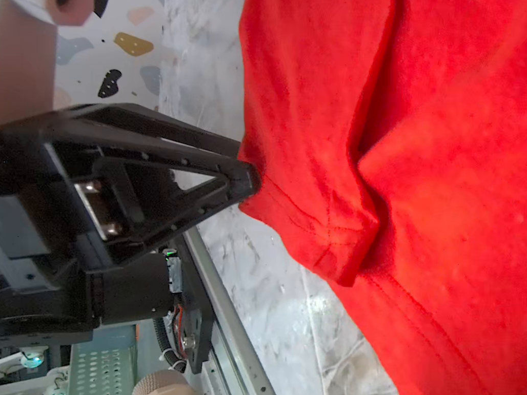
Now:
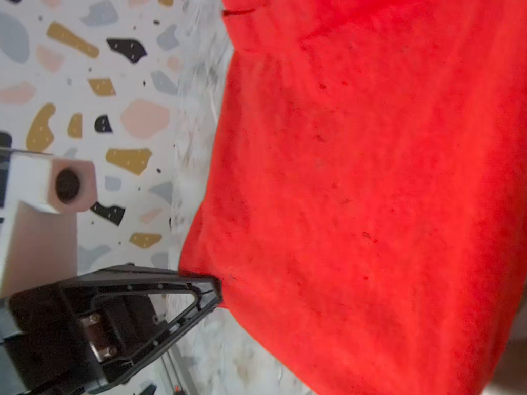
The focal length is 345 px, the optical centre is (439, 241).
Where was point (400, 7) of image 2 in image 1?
out of view
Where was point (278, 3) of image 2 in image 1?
out of view
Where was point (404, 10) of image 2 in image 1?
out of view
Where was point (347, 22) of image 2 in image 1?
out of view
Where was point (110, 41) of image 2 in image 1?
out of view
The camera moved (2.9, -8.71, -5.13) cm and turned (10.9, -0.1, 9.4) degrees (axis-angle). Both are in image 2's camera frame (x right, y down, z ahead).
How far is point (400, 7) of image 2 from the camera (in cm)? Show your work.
Match in image 1: out of view, so can't triangulate
Depth by eye: about 13.5 cm
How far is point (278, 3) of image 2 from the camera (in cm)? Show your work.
Match in image 1: out of view, so can't triangulate
Depth by eye: about 18.3 cm
